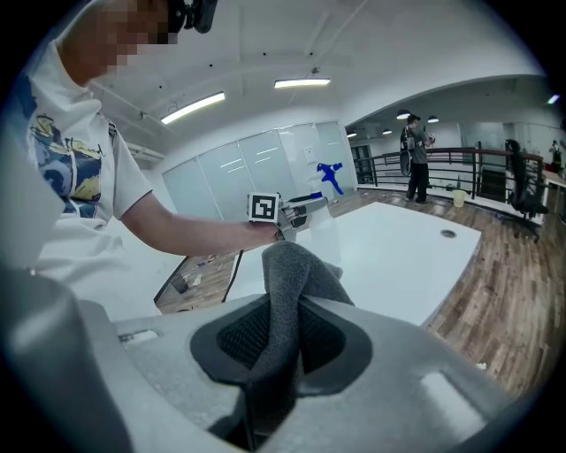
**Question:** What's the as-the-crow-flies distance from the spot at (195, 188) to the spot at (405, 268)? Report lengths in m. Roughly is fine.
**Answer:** 3.9

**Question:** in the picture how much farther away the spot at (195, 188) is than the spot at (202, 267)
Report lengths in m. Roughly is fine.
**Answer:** 0.6

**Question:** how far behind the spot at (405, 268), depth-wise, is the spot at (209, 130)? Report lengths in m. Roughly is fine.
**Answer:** 2.4

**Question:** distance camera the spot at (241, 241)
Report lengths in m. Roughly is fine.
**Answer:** 0.3

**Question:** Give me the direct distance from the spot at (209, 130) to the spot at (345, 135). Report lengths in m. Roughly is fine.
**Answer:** 4.0

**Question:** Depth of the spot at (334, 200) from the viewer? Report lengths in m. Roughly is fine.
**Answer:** 3.9

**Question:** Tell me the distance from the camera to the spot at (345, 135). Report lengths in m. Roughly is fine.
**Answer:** 3.6

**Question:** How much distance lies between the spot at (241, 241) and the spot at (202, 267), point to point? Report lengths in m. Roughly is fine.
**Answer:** 2.7

